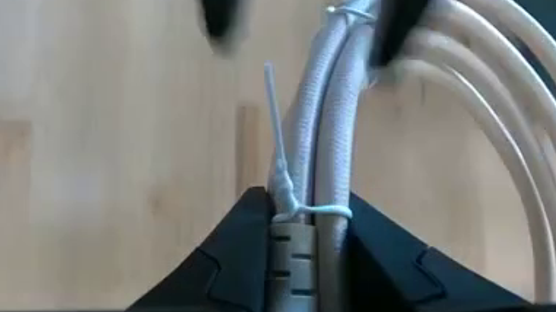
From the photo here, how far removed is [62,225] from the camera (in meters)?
0.195

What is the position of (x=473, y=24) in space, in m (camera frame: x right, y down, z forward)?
(0.049, -0.033, 0.120)

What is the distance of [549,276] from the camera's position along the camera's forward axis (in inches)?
5.22

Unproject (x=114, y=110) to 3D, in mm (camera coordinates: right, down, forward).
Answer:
(-72, -20, 206)

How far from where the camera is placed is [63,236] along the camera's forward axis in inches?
7.68

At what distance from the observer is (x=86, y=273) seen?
0.644ft

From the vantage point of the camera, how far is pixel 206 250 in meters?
0.076

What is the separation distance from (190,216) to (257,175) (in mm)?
36

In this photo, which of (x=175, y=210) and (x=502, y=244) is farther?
(x=502, y=244)

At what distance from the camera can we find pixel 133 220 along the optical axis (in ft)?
0.668

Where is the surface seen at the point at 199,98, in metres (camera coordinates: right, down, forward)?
(-0.036, -0.027, 0.217)

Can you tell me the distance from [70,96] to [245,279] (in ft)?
0.541

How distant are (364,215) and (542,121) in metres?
0.066

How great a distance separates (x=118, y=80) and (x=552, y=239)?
173mm

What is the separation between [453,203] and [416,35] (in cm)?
19.1

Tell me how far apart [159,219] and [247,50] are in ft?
0.291

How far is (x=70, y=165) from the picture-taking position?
0.199 meters

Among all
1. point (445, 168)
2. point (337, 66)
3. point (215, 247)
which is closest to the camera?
point (215, 247)

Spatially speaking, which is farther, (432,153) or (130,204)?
(432,153)

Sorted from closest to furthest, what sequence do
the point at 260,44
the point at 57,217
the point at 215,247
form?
the point at 215,247 < the point at 57,217 < the point at 260,44

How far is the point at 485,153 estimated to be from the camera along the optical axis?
25.7cm

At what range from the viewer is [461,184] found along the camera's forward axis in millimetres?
251

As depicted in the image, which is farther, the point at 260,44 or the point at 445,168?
the point at 445,168
